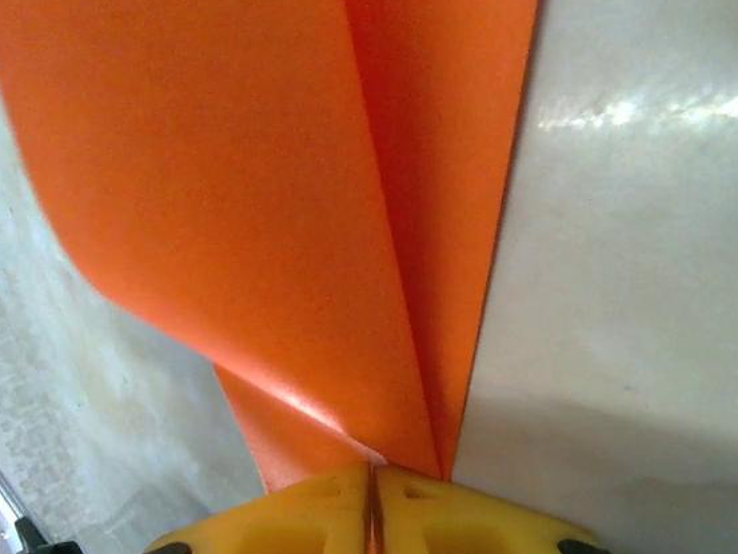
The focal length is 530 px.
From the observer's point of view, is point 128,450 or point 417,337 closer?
point 417,337

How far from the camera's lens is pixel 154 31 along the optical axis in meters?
0.078

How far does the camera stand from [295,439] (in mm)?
104

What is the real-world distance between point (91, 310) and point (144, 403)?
0.120 ft

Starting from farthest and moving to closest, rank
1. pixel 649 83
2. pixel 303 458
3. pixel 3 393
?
pixel 3 393 → pixel 303 458 → pixel 649 83

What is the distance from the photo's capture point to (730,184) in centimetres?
4.5

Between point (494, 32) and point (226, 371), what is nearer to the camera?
point (494, 32)

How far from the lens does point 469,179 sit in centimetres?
6.1

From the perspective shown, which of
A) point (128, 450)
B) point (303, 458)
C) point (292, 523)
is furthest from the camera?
point (128, 450)

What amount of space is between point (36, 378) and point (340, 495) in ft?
0.813

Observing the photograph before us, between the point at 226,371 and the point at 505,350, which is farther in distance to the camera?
the point at 226,371

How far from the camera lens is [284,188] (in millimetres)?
76

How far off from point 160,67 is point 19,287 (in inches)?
7.72

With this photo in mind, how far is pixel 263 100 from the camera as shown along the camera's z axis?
7.3 centimetres

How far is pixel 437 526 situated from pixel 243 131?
6.1 centimetres

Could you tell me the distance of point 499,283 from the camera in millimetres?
64

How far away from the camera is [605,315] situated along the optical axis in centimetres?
5.6

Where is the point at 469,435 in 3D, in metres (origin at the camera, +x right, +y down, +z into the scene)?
(0.014, 0.023, 0.074)

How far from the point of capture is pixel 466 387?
7.2 centimetres

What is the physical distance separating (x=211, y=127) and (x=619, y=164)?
57 millimetres

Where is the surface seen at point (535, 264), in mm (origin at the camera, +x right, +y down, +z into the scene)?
(19, -1, 60)

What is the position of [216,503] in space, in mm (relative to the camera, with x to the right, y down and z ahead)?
(-43, 64, 148)
